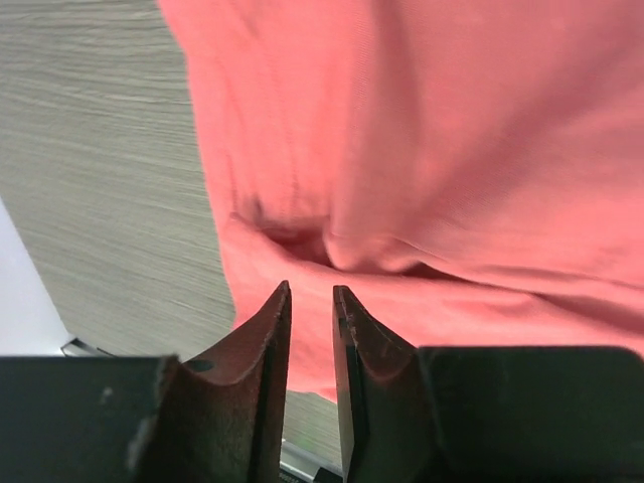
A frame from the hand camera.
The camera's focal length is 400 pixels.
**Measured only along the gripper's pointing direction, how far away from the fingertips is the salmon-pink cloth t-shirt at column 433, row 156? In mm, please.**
Something like 36 millimeters.

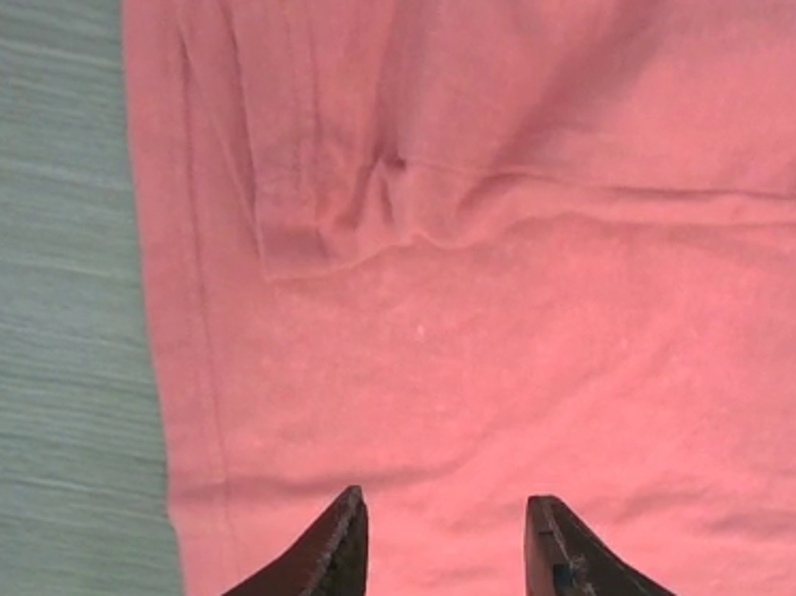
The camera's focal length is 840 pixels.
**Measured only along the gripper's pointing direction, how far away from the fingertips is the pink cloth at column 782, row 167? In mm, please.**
Something like 133 millimeters.

